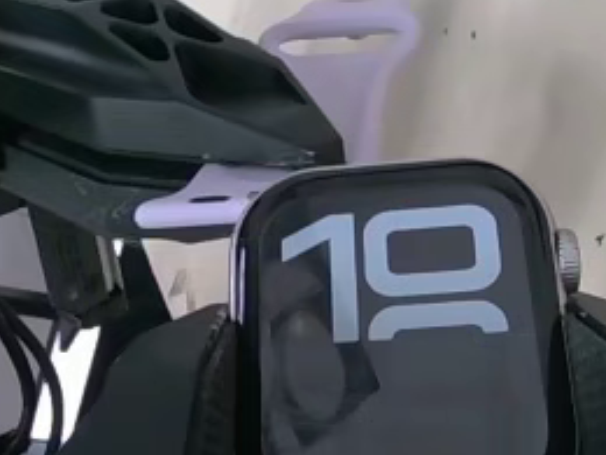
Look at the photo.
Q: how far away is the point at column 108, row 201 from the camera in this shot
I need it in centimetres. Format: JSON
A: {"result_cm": 12.5}
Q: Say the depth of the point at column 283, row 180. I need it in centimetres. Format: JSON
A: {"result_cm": 10.5}
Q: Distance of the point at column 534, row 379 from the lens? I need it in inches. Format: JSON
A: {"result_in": 3.6}
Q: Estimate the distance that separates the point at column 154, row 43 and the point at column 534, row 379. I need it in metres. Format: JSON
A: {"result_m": 0.063}
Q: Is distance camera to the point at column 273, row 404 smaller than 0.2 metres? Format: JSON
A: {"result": true}
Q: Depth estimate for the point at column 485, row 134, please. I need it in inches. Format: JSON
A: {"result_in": 8.2}
